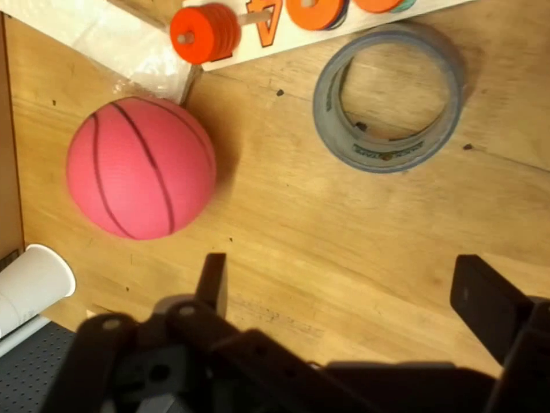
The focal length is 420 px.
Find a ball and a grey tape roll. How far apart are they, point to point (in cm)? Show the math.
Ball: at (140, 155), depth ≈ 30.3 cm
Grey tape roll: at (391, 156), depth ≈ 29.0 cm
Offset in the image plane ≈ 17.6 cm
Depth offset = 30.3 - 29.0 = 1.3 cm
Distance = sqrt(offset in the image plane^2 + depth offset^2) = sqrt(17.6^2 + 1.3^2) = 17.6 cm
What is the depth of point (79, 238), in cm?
54.3
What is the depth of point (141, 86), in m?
0.37
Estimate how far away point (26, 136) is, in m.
0.49
